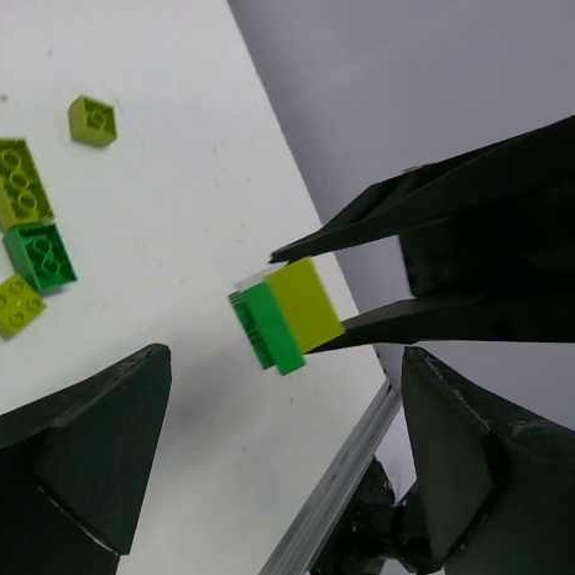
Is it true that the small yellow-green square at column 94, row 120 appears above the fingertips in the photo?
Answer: yes
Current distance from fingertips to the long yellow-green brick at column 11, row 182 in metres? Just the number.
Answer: 0.300
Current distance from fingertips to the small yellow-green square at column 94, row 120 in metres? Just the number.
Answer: 0.363
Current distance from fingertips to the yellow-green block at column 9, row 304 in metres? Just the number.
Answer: 0.265
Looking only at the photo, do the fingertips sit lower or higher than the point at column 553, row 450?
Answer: higher
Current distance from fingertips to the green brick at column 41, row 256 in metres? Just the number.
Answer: 0.281
